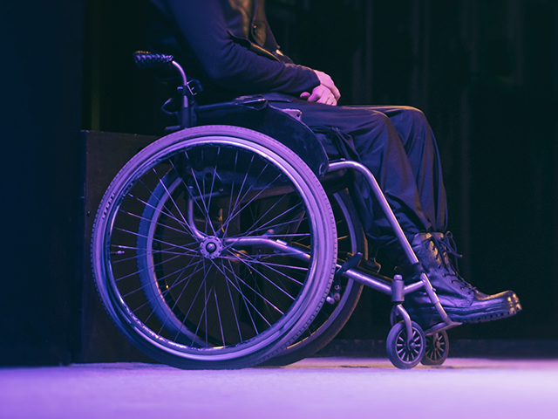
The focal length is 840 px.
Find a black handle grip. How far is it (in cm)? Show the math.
Location: (152, 60)
Endpoints: (133, 58), (172, 62)
Apparent size = √((172 - 133)² + (62 - 58)²) = 39 px
True size ≈ 9.6 cm
Distance from the camera = focal length × true size / apparent size = 840 × 9.6 / 39 = 206.8 cm
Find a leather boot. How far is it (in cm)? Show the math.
Location: (452, 287)
Endpoints: (411, 245), (495, 319)
Apparent size = √((495 - 411)² + (319 - 245)²) = 112 px
True size ≈ 27.2 cm
Distance from the camera = focal length × true size / apparent size = 840 × 27.2 / 112 = 204.0 cm
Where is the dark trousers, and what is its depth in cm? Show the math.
Location: (387, 161)
Endpoints: (296, 99), (445, 229)
Apparent size = √((445 - 296)² + (229 - 99)²) = 198 px
True size ≈ 49.8 cm
Distance from the camera = focal length × true size / apparent size = 840 × 49.8 / 198 = 211.3 cm
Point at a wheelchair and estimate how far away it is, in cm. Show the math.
Location: (243, 243)
Endpoints: (112, 181), (447, 338)
Apparent size = √((447 - 112)² + (338 - 181)²) = 370 px
True size ≈ 95.2 cm
Distance from the camera = focal length × true size / apparent size = 840 × 95.2 / 370 = 216.1 cm
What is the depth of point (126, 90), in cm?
250.5
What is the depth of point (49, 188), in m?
2.26
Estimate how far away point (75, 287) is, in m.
2.28
